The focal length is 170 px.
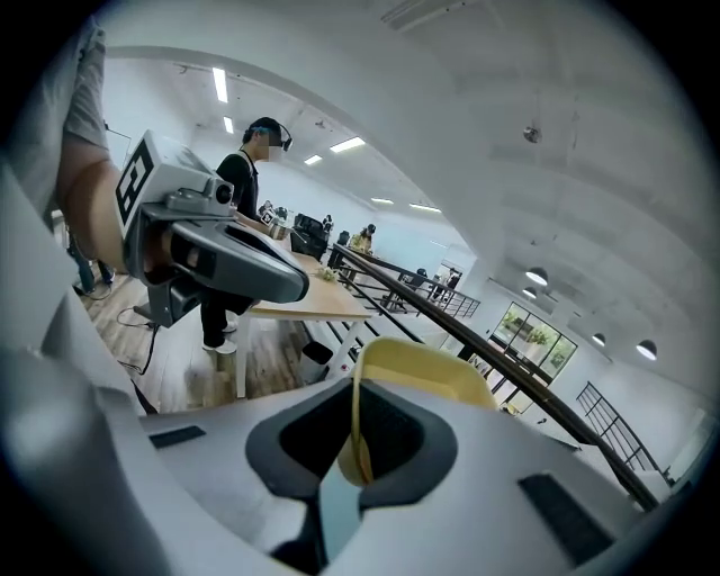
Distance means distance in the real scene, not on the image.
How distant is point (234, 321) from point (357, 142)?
3.443 meters

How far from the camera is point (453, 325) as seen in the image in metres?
0.827

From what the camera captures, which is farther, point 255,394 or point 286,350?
point 286,350

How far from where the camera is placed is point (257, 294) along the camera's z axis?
109mm

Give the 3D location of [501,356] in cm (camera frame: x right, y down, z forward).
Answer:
(66.7, 30.3, 63.9)

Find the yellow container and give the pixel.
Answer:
[426,370]

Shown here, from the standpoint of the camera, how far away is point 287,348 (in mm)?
1479

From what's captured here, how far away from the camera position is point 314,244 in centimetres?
187.7

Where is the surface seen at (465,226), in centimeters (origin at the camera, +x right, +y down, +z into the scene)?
(216.5, -135.2, 305.2)

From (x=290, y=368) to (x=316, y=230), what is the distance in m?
1.464

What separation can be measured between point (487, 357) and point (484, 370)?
26.241 ft

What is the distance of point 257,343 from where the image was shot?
1334 millimetres

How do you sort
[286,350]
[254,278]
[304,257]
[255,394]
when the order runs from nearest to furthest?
[254,278] → [255,394] → [286,350] → [304,257]

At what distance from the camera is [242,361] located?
29.43 inches

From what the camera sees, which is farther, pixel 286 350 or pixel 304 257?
pixel 304 257

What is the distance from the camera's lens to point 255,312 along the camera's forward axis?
67.1 cm

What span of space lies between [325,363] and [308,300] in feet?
1.912

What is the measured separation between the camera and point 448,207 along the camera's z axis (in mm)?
2496
